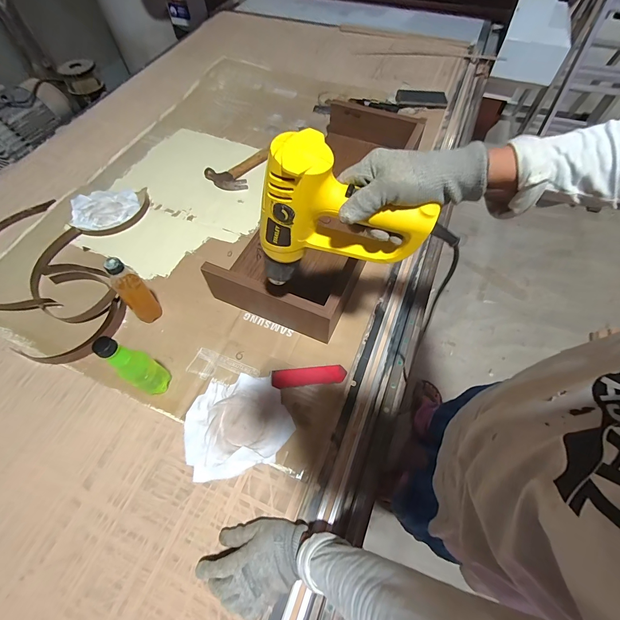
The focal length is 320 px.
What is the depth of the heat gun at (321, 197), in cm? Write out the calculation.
Edge pixels: (260, 238), (459, 240)
True size ≈ 26.2 cm
Size in pixels = √((459 - 260)² + (240 - 238)²) = 199 px
Depth = focal length · true size / size in pixels = 320 · 26.2 / 199 = 42.1 cm
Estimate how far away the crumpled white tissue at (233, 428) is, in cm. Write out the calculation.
Edge pixels: (183, 428), (295, 428)
True size ≈ 21.1 cm
Size in pixels = 295 - 183 = 112 px
Depth = focal length · true size / size in pixels = 320 · 21.1 / 112 = 60.3 cm
